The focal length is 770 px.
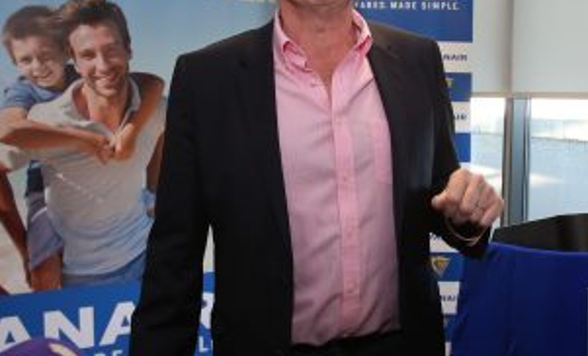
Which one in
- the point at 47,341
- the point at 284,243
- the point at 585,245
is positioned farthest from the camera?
the point at 284,243

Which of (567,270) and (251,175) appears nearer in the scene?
(567,270)

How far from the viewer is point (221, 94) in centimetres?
126

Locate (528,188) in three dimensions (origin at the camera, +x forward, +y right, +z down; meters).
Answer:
(5.24, 1.61, 0.07)

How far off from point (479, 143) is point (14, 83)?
3.86m

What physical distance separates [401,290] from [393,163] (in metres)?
0.21

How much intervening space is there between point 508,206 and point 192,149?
14.1ft

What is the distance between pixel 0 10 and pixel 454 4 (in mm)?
2142

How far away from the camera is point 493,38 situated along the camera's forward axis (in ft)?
17.1

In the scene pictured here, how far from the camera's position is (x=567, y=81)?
4.57 metres

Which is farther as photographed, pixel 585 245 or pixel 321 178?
pixel 321 178

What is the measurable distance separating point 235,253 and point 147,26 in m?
1.73

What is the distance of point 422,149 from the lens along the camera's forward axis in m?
1.29

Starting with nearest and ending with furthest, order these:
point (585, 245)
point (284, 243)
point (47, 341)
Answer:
point (47, 341)
point (585, 245)
point (284, 243)

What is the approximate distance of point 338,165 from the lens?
1241mm

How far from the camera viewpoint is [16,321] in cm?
262

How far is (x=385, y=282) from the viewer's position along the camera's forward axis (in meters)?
1.28

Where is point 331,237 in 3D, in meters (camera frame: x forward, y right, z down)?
(1.24, 0.06, 0.10)

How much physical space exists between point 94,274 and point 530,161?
3.42 metres

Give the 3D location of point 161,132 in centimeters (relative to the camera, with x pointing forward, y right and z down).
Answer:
(281, -48, -16)

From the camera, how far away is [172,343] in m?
1.27

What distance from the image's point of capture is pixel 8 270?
2615mm

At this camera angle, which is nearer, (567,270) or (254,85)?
(567,270)
